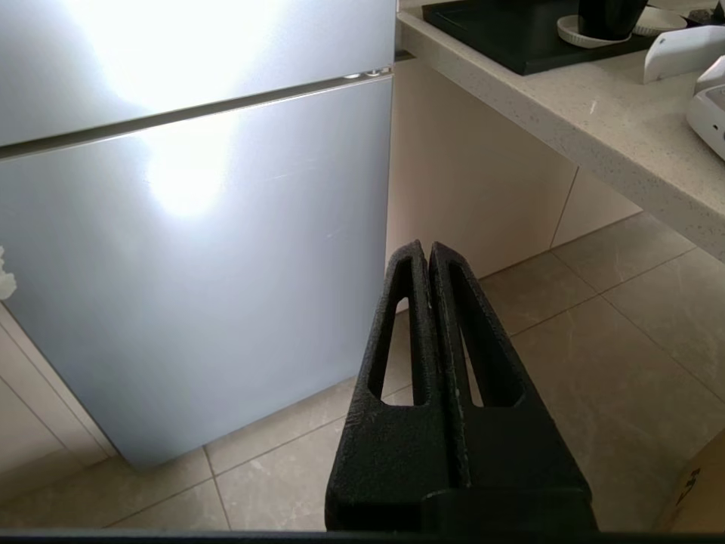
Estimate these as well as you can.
Question: How far back is the spot at pixel <147, 341> relative to the spot at pixel <470, 75>, as seen by the camera, in centimeters? Digits only.
Answer: 20.8

Question: what's the real distance the spot at pixel <470, 75> to the spot at pixel <522, 145>
Give it in centimeters. Digits only.
Answer: 50.5

Question: The spot at pixel <194, 245> — depth, in centimeters? Digits only.
Answer: 78.0

Question: i need the depth for the spot at pixel <522, 145>
Give it in centimeters. Digits only.
Answer: 110.8

Question: Tell me how far it is between the spot at pixel <313, 120> and the spot at pixel <194, 245>. Give it in centimeters. Digits only.
Answer: 26.5

